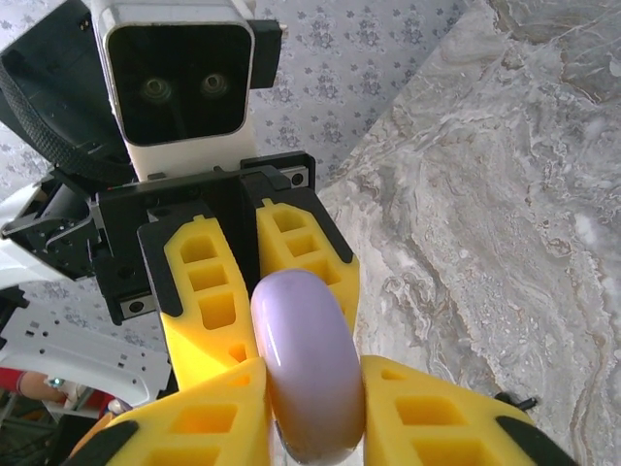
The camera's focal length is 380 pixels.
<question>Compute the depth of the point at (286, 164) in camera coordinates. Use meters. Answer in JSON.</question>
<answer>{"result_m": 0.174}</answer>
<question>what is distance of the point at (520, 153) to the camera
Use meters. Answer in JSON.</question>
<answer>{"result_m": 0.417}</answer>
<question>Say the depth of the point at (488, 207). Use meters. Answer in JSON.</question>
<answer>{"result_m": 0.416}</answer>
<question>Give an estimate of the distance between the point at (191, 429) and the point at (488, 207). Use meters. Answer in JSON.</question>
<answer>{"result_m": 0.412}</answer>
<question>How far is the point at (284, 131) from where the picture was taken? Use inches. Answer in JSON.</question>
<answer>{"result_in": 27.5}</answer>
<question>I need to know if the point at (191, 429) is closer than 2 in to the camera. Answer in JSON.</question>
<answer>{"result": false}</answer>
